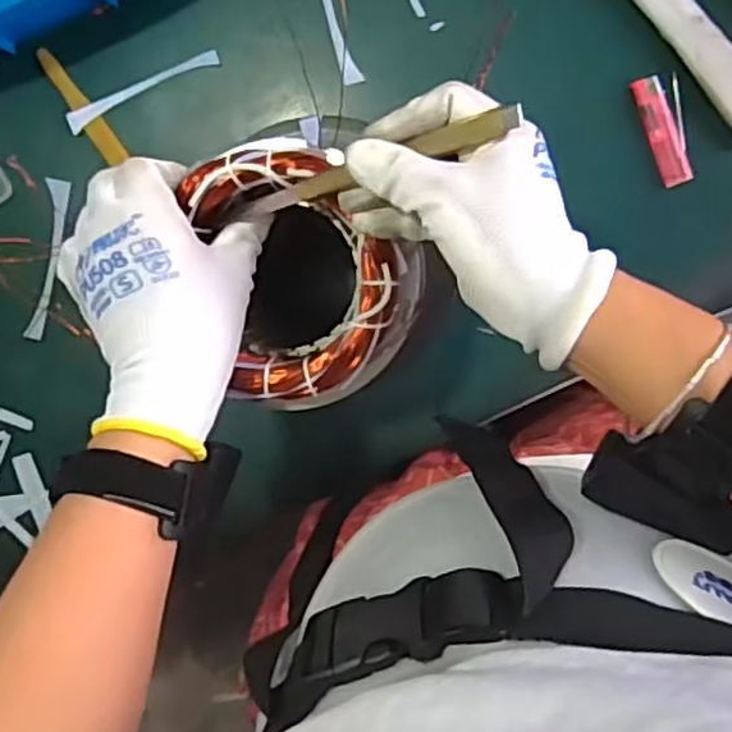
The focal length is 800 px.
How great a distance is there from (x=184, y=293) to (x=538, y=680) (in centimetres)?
23.3

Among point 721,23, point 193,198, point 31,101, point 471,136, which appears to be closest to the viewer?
point 471,136

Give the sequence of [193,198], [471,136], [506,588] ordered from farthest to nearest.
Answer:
[193,198] > [471,136] > [506,588]

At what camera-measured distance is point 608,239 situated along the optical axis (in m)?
0.574

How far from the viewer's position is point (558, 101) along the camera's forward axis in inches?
21.98

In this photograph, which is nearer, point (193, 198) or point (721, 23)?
point (193, 198)

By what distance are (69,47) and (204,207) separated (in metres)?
0.260

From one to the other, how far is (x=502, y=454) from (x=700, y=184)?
28.4 cm

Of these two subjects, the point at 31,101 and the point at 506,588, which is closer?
the point at 506,588

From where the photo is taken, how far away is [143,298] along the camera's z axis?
1.256 feet

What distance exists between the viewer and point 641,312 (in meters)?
0.315

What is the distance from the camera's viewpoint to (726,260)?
55.7 cm

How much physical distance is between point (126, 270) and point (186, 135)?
0.240m

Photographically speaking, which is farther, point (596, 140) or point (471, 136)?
point (596, 140)

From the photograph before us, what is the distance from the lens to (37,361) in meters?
0.619

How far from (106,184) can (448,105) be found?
0.175 metres

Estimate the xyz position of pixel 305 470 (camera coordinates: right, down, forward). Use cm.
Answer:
(-4.5, 7.7, 61.5)

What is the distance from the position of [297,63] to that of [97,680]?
0.424m

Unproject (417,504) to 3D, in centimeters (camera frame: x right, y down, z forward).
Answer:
(2.7, 6.8, 40.3)

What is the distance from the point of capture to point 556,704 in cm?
23.1

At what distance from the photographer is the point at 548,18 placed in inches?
21.39

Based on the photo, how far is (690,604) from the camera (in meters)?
0.317

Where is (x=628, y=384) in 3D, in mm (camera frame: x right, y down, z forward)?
(107, 7, 320)
